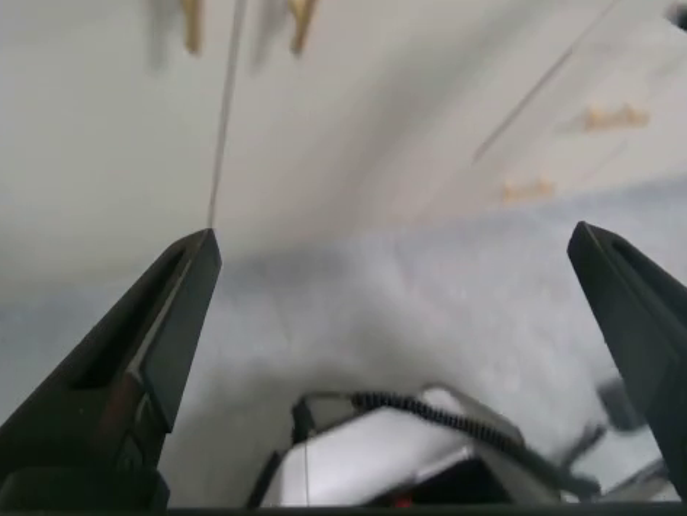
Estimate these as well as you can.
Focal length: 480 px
pixel <433, 401> distance from lens: 63.3 centimetres.
pixel <506, 148> observed depth: 80.8 centimetres.
pixel <209, 85> or pixel <64, 58> in front: Pixel <64, 58>.
pixel <50, 215> range from camera: 50.5 centimetres.
pixel <549, 236> depth value: 118.3 centimetres.
measured distance pixel <209, 85> to pixel <100, 182>: 16.6 centimetres.
pixel <100, 182> range from camera: 48.8 centimetres.
